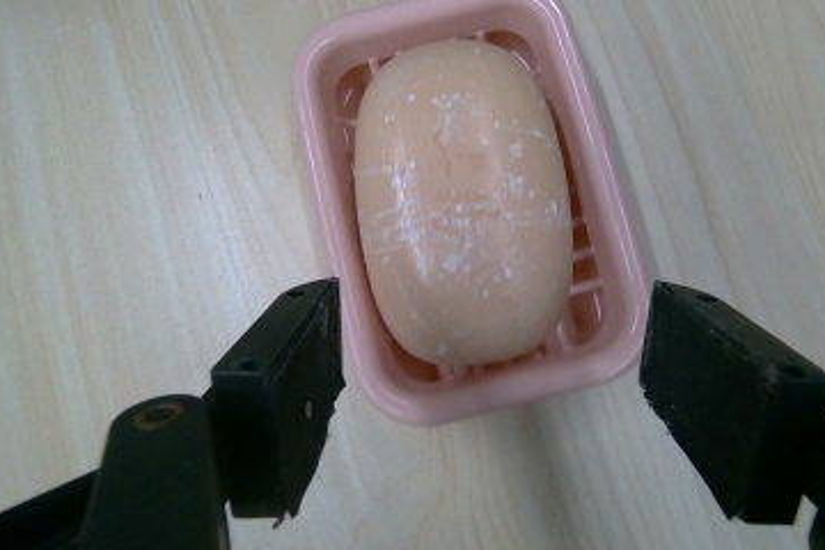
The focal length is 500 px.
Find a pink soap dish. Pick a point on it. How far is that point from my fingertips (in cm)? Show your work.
Where the fingertips would meet: pixel (482, 313), depth ≈ 11.2 cm
Pink soap dish: pixel (429, 395), depth ≈ 13.0 cm
Forward = object depth − fingertip depth = 13.0 − 11.2 = 1.8 cm
Right of the fingertips ≈ -1.2 cm
Down from the fingertips ≈ 2.3 cm
Total distance = √(forward² + right² + down²) = √(1.8² + (-1.2)² + 2.3²) = 3.2 cm
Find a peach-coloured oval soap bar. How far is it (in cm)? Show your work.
Location: (464, 193)
Edge pixels: (442, 41), (482, 362)
Apparent size = √((482 − 442)² + (362 − 41)²) = 323 px
True size ≈ 8.6 cm
Depth = focal length × true size ÷ apparent size = 500 × 8.6 ÷ 323 = 13.3 cm
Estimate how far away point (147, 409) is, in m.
0.066
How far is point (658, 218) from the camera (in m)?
0.166
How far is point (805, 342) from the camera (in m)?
0.159
